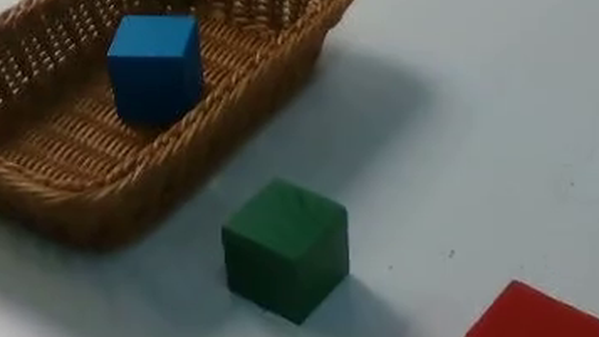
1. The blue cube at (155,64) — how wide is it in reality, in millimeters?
around 64 mm
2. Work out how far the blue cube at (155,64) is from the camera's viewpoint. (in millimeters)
around 657 mm
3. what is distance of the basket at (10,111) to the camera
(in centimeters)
around 70.5 cm
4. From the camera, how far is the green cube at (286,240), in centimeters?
around 53.5 cm
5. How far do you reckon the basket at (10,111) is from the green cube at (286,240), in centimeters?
around 26.0 cm
